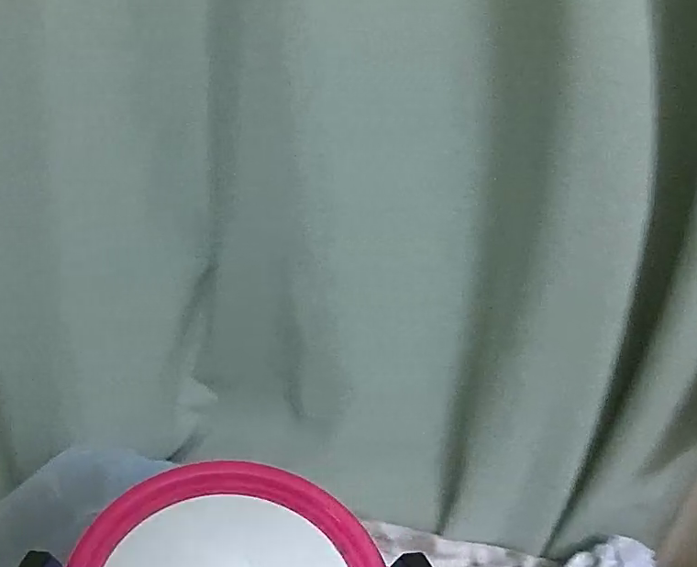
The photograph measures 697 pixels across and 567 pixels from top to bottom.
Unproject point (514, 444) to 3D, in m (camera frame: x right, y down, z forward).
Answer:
(0.143, 0.126, 0.444)

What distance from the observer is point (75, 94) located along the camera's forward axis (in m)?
0.392

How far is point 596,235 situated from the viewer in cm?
35.5

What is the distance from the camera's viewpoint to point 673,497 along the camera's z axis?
17.43 inches

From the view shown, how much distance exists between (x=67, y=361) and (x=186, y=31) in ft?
1.038

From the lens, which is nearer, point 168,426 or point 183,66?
point 183,66

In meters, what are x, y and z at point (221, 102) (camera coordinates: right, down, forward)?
(-0.094, -0.149, 0.431)

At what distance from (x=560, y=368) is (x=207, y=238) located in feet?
1.068

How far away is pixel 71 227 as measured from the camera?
423mm

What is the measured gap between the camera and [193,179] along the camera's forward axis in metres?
0.482

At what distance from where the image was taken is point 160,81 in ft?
1.406

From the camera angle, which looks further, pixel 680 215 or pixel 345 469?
pixel 345 469

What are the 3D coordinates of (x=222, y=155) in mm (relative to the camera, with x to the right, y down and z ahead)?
(-96, -105, 438)

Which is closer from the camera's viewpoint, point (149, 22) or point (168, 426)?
point (149, 22)

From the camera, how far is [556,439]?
1.412ft

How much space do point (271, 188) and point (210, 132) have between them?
9.8cm

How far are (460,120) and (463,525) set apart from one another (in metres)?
0.362

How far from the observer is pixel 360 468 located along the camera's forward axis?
52.1 centimetres

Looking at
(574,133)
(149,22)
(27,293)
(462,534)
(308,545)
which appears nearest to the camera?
(308,545)

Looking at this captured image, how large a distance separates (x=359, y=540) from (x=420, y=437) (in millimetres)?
410

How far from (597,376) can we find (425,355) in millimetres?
148

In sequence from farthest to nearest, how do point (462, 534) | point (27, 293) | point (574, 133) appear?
point (462, 534) > point (27, 293) > point (574, 133)

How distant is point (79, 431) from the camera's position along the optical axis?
1.635ft
